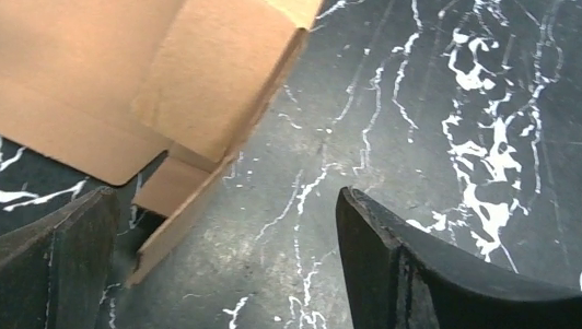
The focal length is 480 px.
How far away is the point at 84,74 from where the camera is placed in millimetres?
236

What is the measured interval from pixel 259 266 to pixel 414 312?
0.502 feet

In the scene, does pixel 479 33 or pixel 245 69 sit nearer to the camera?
pixel 245 69

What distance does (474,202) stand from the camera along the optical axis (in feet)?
0.892

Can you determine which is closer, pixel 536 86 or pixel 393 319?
pixel 393 319

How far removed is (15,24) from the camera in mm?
234

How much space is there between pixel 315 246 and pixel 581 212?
16.2 cm

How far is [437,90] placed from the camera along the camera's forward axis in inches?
11.38

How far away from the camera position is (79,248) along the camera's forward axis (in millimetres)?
109

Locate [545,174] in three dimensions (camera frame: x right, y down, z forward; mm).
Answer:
(148, 5, 290)

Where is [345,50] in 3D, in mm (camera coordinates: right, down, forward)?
(31, -67, 281)

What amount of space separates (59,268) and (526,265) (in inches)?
9.74

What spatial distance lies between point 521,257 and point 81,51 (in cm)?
26.0

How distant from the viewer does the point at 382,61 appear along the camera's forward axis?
285 mm

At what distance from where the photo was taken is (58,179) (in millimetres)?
218

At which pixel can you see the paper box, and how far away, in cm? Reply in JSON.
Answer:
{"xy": [113, 39], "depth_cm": 24.5}

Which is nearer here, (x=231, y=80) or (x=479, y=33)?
(x=231, y=80)

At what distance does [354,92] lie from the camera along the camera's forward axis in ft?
0.899
